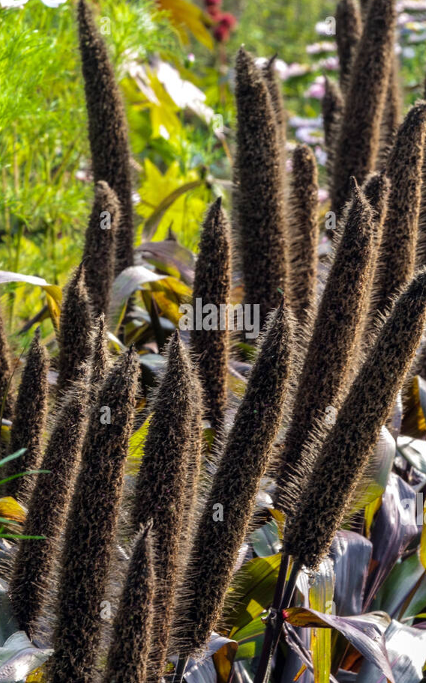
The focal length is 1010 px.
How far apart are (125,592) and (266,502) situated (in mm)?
916

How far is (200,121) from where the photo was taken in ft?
19.2

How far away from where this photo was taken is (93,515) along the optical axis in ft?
5.46

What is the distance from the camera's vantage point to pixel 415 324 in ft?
6.03

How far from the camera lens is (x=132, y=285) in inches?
112

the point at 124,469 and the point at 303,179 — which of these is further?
the point at 303,179

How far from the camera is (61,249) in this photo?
13.3ft

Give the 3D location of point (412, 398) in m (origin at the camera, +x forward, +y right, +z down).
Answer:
(2.89, 0.57, 0.16)

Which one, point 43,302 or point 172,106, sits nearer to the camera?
point 43,302

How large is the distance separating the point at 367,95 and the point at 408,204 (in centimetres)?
61

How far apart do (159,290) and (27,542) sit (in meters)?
1.24

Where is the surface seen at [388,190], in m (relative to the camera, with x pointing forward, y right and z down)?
(2.41, 0.42, -0.36)

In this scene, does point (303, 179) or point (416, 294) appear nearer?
point (416, 294)

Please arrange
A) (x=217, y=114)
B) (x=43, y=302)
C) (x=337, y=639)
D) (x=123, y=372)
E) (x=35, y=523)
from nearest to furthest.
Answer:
(x=123, y=372)
(x=35, y=523)
(x=337, y=639)
(x=43, y=302)
(x=217, y=114)

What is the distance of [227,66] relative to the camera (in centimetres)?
696

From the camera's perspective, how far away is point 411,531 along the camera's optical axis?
2.58 metres

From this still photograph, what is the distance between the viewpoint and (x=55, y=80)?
4.22 meters

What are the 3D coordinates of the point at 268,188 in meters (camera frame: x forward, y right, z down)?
(2.76, 0.15, -0.42)

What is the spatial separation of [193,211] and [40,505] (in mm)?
2407

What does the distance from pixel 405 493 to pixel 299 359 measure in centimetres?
49

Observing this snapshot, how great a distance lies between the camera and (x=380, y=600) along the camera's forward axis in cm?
259

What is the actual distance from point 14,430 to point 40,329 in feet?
0.77

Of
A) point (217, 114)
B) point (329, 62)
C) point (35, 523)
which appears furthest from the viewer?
point (329, 62)
